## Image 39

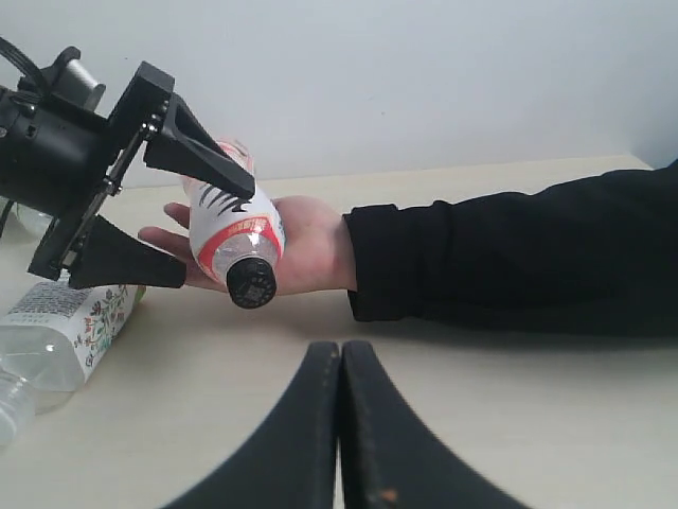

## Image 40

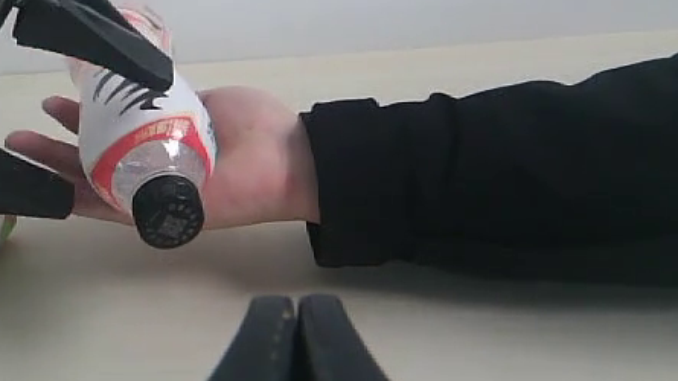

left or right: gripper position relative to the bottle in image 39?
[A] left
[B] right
[B] right
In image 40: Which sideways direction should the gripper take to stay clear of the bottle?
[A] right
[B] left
[A] right
